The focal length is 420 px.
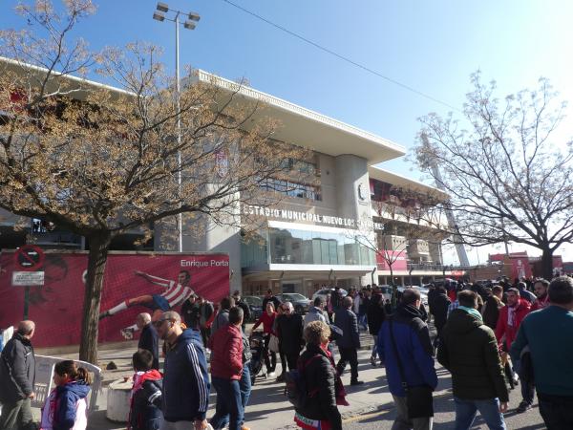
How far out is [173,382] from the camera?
12.3 feet

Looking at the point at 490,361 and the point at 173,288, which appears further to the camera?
the point at 173,288

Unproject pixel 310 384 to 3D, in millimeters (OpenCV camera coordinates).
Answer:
(222, 1543, 3812)

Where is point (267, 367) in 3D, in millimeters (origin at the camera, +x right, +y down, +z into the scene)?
(-414, 3390, 9320)

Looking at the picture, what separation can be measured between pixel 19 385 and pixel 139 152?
6606mm

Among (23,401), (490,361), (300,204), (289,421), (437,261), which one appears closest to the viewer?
(490,361)

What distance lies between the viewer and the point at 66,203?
11695mm

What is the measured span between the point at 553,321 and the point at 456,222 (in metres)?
17.5

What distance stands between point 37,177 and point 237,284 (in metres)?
23.5

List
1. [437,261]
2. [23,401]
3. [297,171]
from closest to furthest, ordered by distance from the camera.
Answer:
[23,401], [297,171], [437,261]

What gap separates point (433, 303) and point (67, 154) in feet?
34.2

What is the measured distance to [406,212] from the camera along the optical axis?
21.1 metres

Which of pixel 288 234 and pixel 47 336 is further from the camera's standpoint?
pixel 288 234

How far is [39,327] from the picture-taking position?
13.5 meters

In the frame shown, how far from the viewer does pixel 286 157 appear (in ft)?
50.2

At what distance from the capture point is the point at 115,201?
411 inches

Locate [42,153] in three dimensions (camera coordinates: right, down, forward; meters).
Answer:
(-6.00, -1.51, 10.29)

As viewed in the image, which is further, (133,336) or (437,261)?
(437,261)

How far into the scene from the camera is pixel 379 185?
60.1 metres

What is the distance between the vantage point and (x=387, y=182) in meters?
61.0

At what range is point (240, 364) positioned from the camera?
4.98 metres

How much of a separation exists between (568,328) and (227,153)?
13.3 metres

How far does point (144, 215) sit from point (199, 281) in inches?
172
